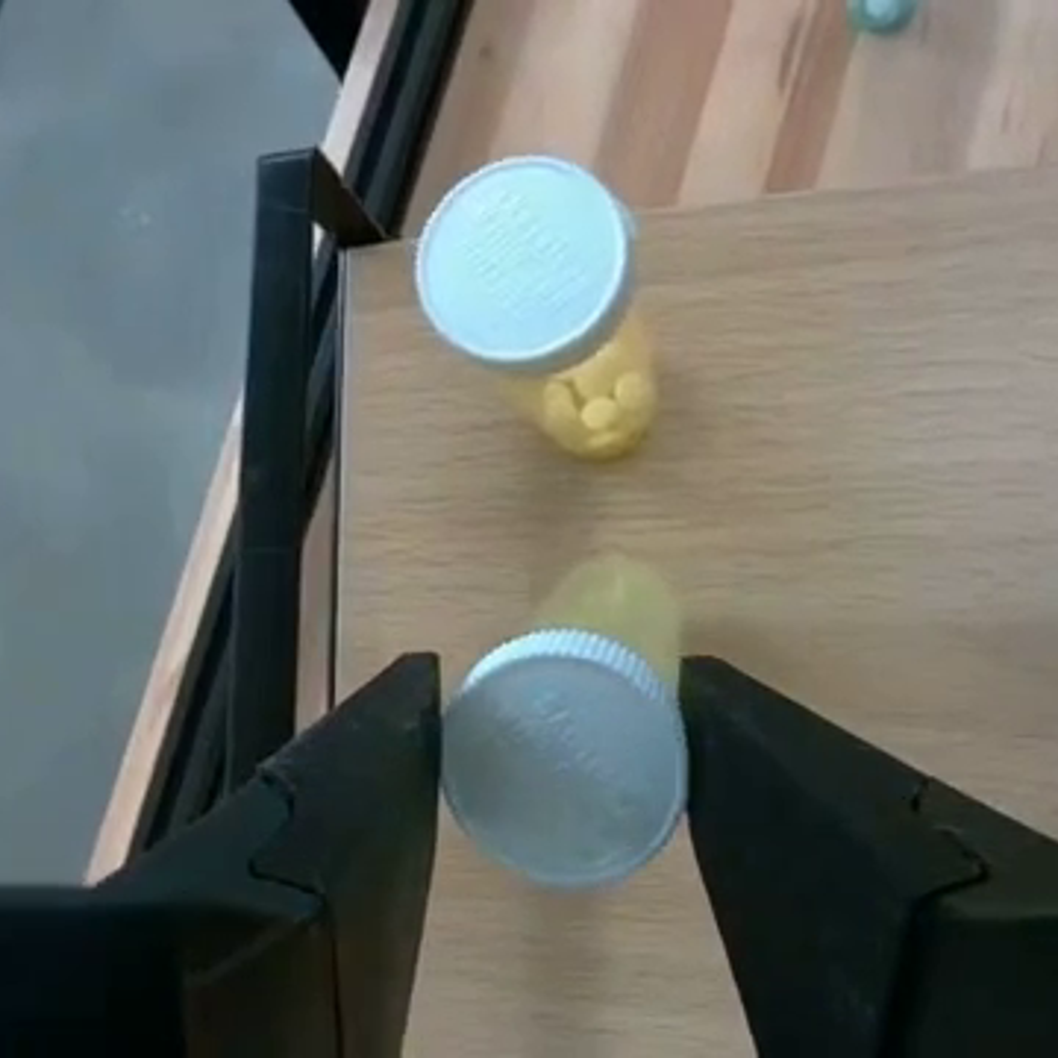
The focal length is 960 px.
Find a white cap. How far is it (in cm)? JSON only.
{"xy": [524, 248], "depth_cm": 10.9}
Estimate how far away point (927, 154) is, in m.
0.29
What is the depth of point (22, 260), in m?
1.50
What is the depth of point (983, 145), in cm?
29.0
